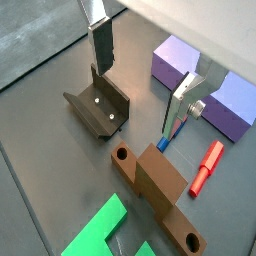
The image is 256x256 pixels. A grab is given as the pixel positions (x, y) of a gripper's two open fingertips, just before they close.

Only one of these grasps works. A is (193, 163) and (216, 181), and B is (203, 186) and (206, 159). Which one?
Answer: A

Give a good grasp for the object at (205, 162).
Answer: [[194, 160], [216, 180]]

